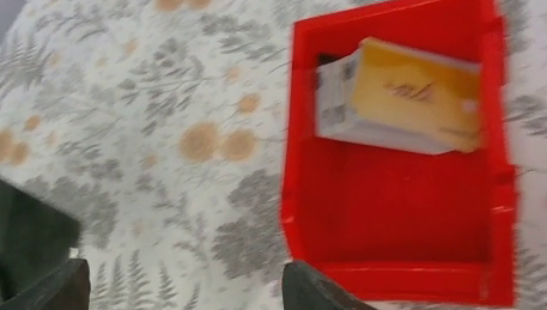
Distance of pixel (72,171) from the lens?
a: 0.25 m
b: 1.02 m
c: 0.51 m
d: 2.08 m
c
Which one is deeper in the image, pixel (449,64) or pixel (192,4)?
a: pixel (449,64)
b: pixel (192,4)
b
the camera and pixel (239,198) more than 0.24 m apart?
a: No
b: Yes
b
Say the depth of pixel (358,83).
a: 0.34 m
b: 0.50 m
a
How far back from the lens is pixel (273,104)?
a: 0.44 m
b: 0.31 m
a
